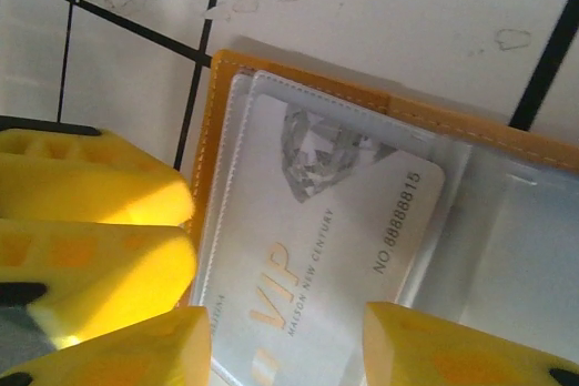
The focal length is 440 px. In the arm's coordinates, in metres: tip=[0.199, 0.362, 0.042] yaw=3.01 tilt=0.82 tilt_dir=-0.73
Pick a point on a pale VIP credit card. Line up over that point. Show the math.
Pale VIP credit card: at (327, 207)
Spot straight below the gripper: (336, 302)
Error right in the image ≈ -0.001 m
Error up in the image ≈ 0.024 m
Image right, in the arm's axes = (cos(yaw), sin(yaw)) = (cos(3.01), sin(3.01)) = (-0.991, 0.131)
Image up, in the arm's axes = (-sin(yaw), cos(yaw)) = (-0.131, -0.991)
Move = error right * image right + error up * image up = -0.001 * (-0.991, 0.131) + 0.024 * (-0.131, -0.991) = (-0.002, -0.024) m
Goal = tip + move = (0.199, 0.362) + (-0.002, -0.024) = (0.197, 0.338) m
Distance to move = sqrt((-0.002)^2 + (-0.024)^2) = 0.024 m
Lined up to begin with (within 0.02 m)? 0.024 >= 0.02, so no
